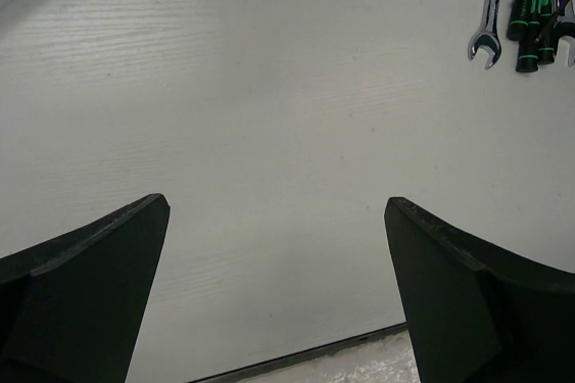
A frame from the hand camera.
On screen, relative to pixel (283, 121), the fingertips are lower.
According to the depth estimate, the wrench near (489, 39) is 389 mm from the camera.
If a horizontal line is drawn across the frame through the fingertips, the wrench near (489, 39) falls above it.
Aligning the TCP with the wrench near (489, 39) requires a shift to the right.
